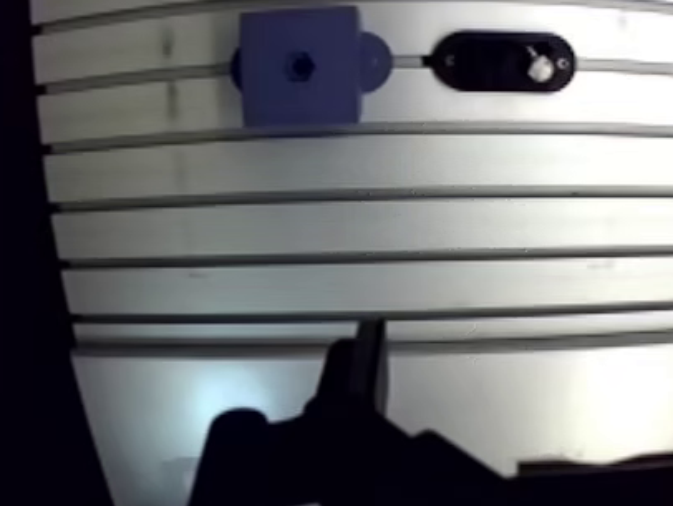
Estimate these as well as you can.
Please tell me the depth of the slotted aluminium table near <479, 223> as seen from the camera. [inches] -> It's roughly 19.4 in from the lens.
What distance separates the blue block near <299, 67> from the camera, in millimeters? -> 389 mm from the camera.
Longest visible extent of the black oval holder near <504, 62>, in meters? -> I make the black oval holder near <504, 62> about 0.112 m.
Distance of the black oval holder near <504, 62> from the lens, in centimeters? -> The camera is 44.3 cm from the black oval holder near <504, 62>.
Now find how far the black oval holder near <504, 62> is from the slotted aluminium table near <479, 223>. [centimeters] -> Around 12.6 cm.
